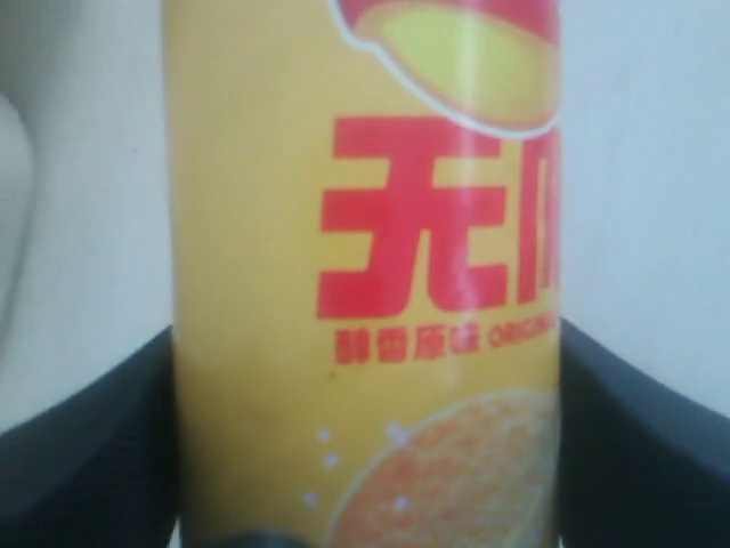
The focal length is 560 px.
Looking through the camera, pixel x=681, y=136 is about 23 cm away.
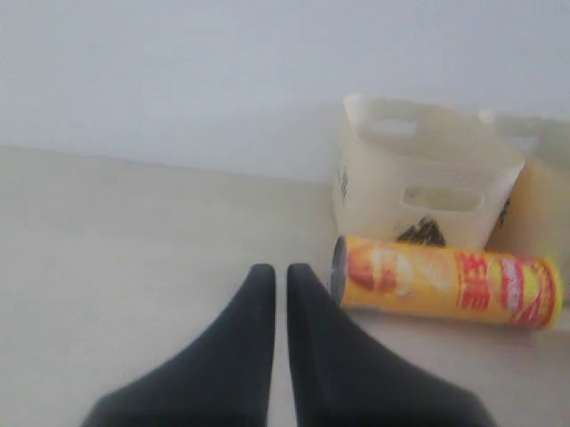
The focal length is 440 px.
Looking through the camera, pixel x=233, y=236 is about 54 cm away.
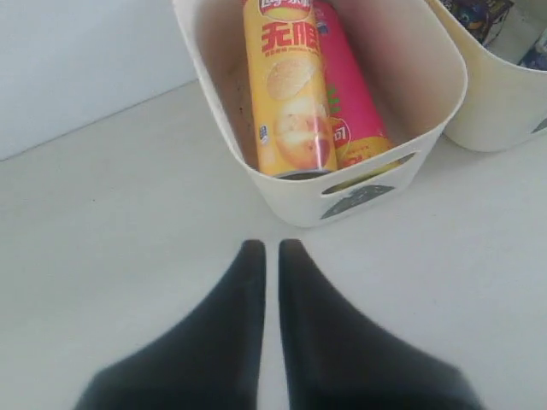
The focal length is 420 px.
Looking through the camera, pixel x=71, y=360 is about 41 cm away.
